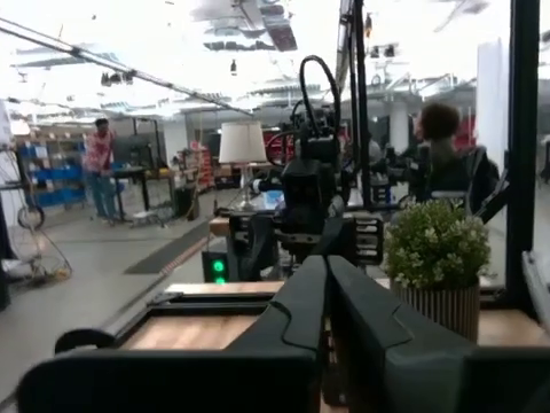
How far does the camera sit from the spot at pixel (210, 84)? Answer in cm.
535.4 centimeters

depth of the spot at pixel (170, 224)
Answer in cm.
555.2 centimeters

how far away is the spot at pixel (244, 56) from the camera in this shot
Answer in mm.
5205 millimeters

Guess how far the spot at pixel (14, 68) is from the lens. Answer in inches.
196.4 inches

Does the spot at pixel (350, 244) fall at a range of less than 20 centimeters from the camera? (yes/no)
No

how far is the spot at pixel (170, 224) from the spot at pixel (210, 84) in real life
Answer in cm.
210.4 centimeters

